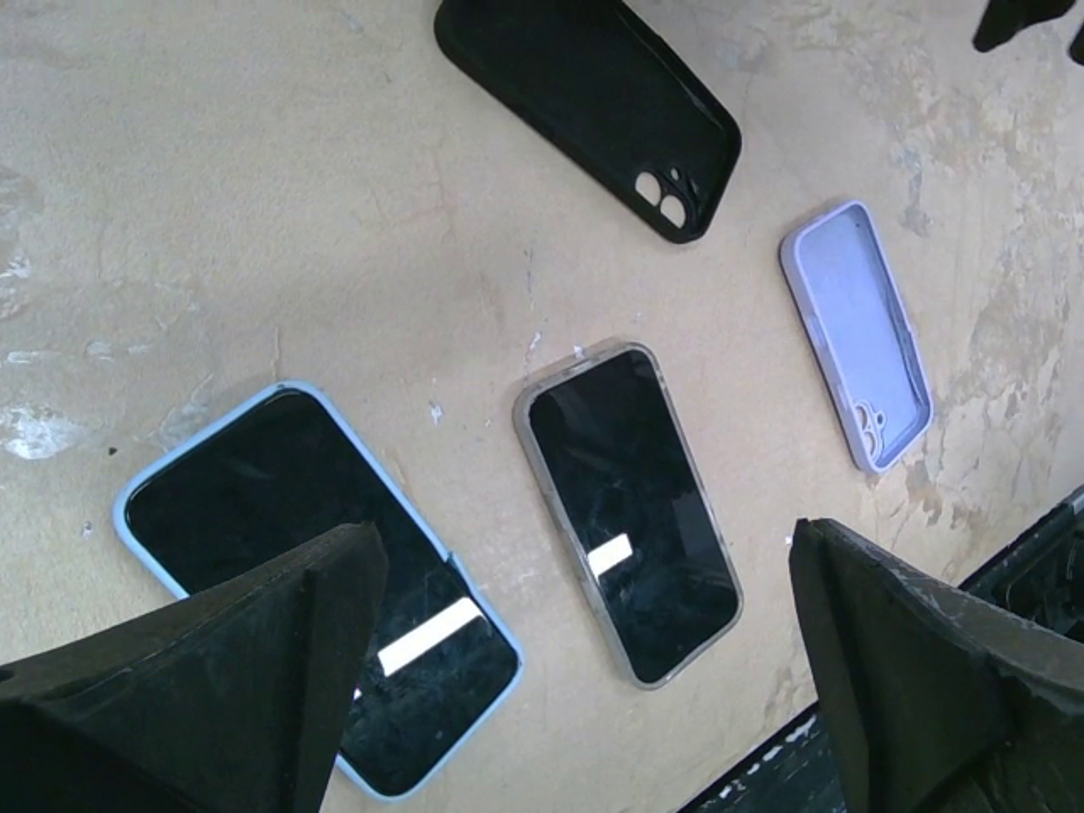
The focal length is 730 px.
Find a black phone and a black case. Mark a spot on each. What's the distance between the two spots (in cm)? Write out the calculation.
Black phone: pixel (598, 431), depth ≈ 32.1 cm
Black case: pixel (569, 58), depth ≈ 31.8 cm
Gap across the image ≈ 16.4 cm
Depth gap = 32.1 - 31.8 = 0.3 cm
Distance = √(gap across the image² + depth gap²) = √(16.4² + 0.3²) = 16.4 cm
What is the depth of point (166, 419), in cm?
23.7
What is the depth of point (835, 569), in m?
0.128
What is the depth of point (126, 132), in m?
0.231
